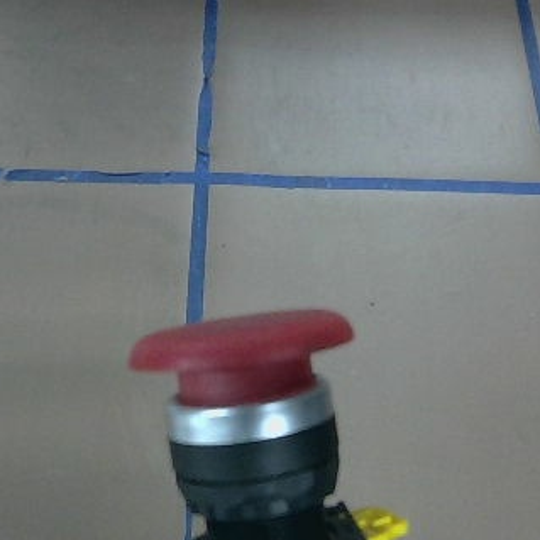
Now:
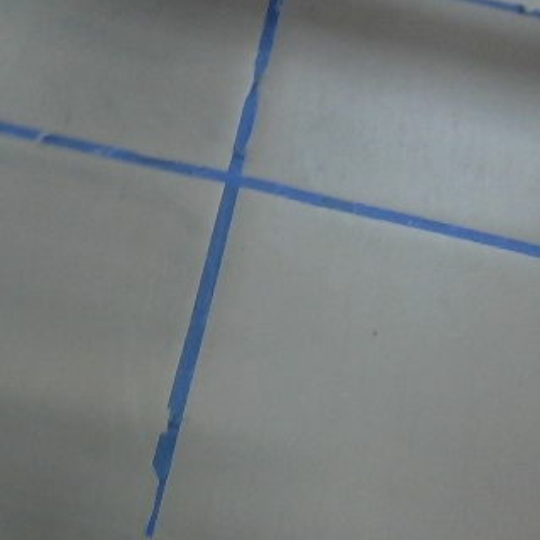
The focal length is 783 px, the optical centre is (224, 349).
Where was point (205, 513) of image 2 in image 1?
hidden
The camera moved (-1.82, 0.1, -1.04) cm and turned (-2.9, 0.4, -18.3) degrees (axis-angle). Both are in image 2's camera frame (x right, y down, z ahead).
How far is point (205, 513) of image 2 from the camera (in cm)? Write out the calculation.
In image 1: hidden, so can't triangulate
Depth by eye ≈ 42.2 cm
